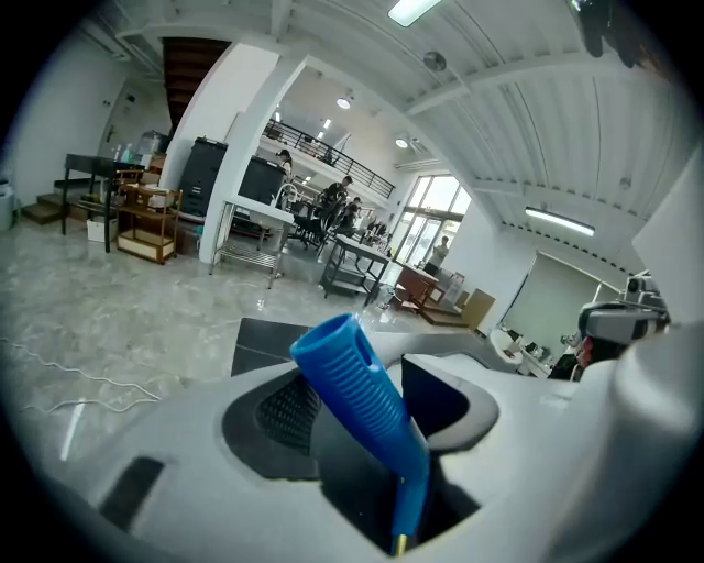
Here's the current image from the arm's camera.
What's the distance between the surface at x=289, y=238 and the surface at x=231, y=322? Reply in plain English.
Looks like 1.96 m.

Between the surface at x=494, y=269 and the surface at x=382, y=261, which is further from where the shot was taken? Reply in plain English.
The surface at x=494, y=269 is the more distant one.

Tell me the distance from the camera to the surface at x=279, y=276. Reply in plain English.
2.02 m, roughly.

